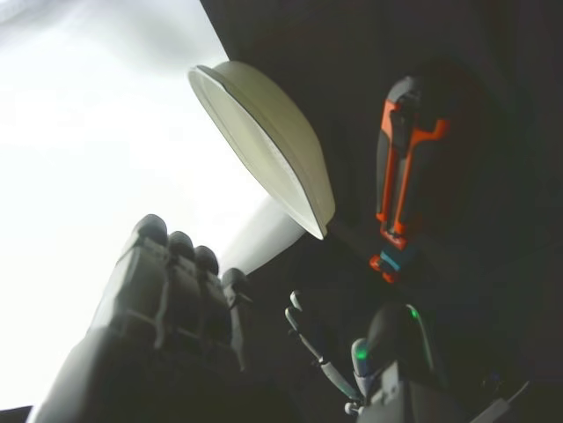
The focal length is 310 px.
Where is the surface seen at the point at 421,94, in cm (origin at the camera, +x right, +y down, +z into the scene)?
(5.0, -5.4, 11.2)

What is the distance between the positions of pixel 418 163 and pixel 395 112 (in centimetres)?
2.7

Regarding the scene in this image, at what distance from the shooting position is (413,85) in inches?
4.47

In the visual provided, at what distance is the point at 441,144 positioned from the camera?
125 millimetres

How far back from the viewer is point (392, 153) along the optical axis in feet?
0.48

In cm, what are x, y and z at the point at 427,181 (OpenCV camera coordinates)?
(6.8, -2.9, 14.7)

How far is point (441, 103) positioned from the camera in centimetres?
11.0

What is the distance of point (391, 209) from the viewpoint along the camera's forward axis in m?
0.18

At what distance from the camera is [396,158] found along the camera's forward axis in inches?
5.73

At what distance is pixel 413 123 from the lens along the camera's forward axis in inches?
4.78

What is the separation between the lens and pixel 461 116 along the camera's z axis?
0.11 meters

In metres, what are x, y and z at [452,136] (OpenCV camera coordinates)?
(0.067, -0.042, 0.121)

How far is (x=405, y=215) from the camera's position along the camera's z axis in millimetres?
178
